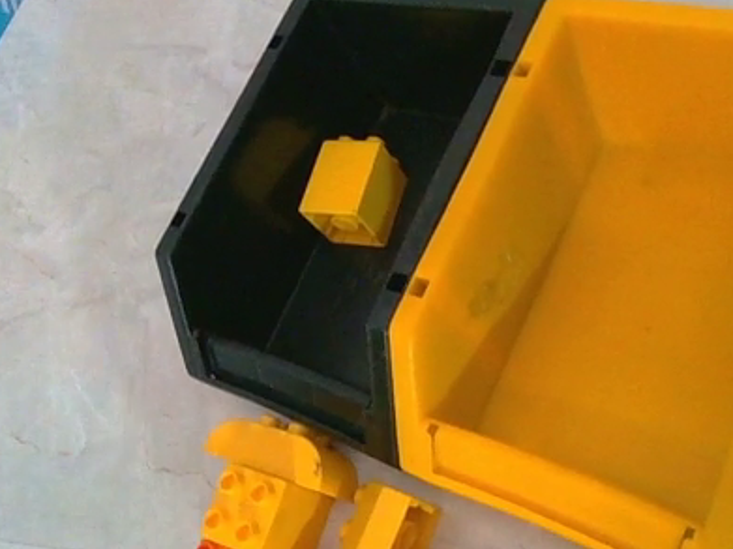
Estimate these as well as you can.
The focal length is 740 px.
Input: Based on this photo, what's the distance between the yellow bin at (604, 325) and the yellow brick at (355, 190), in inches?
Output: roughly 5.0 in
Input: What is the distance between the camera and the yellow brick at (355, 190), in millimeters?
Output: I'd say 331 mm.
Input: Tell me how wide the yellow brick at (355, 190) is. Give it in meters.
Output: roughly 0.042 m
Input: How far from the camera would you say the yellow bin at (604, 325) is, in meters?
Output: Maybe 0.298 m.
